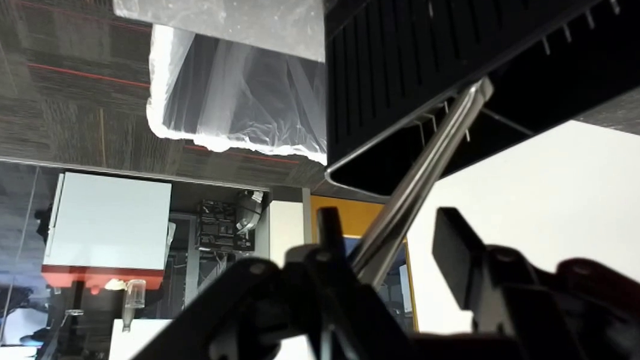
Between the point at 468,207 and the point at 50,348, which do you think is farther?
the point at 50,348

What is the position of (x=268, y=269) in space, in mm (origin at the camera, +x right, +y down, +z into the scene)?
(-14, 24, 117)

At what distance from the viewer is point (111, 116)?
6.601ft

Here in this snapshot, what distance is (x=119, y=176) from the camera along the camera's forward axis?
2521 millimetres

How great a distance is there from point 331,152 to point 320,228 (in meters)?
0.098

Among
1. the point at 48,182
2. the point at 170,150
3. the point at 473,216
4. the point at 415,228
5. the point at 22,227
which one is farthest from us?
the point at 22,227

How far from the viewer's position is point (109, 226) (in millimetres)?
2383

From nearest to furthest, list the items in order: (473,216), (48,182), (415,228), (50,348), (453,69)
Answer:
(453,69) < (473,216) < (415,228) < (48,182) < (50,348)

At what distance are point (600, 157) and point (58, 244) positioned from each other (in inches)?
95.10

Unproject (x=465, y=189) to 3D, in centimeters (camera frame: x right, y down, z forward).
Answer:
(28.9, 2.0, 88.6)

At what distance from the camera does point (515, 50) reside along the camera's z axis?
0.162m

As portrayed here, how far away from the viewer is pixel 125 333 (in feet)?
8.344

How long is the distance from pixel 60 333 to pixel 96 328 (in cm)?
27.0

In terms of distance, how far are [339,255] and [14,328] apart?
5.486 m

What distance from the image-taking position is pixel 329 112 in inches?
10.07

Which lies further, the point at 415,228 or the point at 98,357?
the point at 98,357

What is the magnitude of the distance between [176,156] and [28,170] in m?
0.869

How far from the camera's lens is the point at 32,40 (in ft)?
5.134

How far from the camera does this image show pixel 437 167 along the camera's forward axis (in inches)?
6.94

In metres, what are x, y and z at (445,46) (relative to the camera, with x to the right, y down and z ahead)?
(0.053, -0.056, 0.189)

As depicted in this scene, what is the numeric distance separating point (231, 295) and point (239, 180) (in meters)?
2.624

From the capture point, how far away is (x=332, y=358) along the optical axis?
10.1 centimetres

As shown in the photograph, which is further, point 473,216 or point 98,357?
point 98,357
